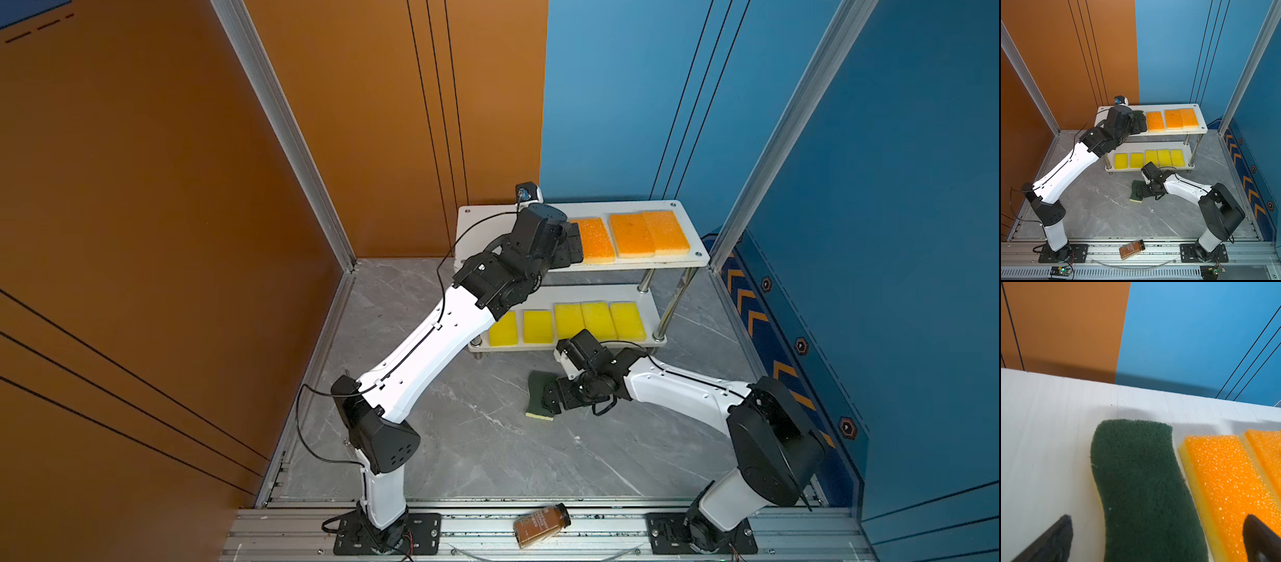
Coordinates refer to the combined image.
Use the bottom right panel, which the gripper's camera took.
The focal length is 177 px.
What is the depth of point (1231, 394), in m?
0.574
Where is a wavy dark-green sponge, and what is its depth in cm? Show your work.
Position in the image: (1144, 488)
Opposite edges: (1102, 505), (1191, 499)
Size in the image = √((1191 − 1102)² + (505 − 499)²) = 89 px
True size ≈ 6.3 cm
Distance = focal length × true size / size in the image = 177 × 6.3 / 89 = 12.5 cm
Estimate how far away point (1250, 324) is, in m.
0.411
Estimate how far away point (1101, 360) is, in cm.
41.8
